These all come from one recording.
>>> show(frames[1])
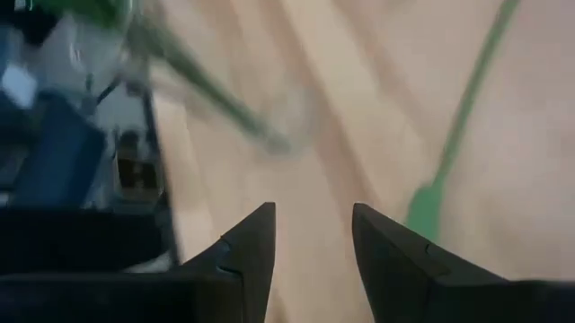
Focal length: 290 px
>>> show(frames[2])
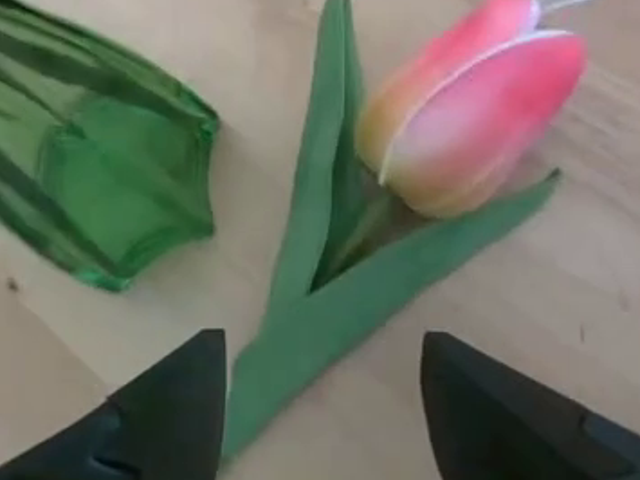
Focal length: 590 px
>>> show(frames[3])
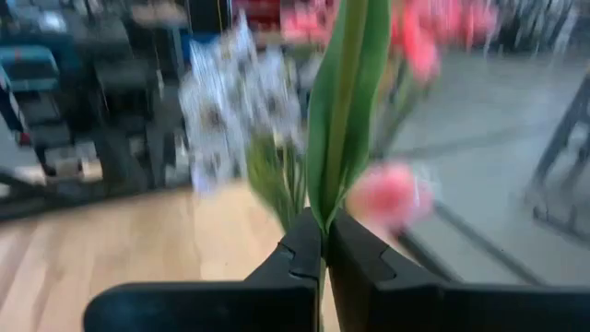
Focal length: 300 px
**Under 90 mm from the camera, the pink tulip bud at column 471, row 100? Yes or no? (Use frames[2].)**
no

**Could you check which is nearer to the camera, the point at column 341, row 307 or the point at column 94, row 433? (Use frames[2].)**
the point at column 94, row 433

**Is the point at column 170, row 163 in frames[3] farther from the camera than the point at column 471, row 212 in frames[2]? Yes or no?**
yes

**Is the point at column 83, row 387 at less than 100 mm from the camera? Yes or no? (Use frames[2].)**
no

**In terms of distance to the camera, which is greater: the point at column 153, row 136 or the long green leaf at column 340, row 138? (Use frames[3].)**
the point at column 153, row 136

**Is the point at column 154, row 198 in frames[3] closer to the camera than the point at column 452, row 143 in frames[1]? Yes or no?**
no

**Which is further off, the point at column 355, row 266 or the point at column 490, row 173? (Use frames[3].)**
the point at column 490, row 173

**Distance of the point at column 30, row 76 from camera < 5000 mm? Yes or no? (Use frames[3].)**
yes

